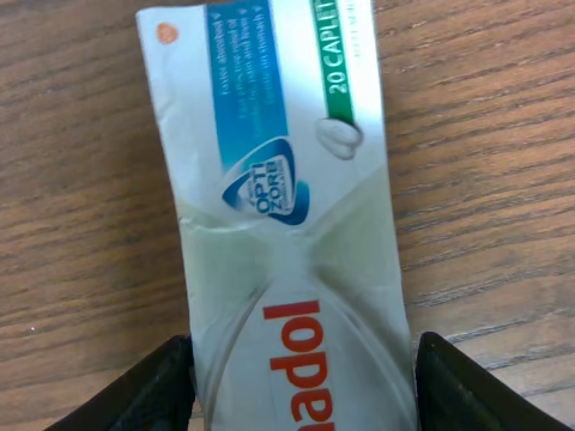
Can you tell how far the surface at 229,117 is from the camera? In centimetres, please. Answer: 8.3
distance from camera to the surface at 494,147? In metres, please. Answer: 0.112
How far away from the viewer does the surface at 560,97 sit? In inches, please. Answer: 4.4
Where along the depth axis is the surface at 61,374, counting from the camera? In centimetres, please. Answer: 12.2
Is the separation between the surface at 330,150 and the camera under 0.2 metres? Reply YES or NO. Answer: YES
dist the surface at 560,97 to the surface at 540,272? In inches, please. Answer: 2.0
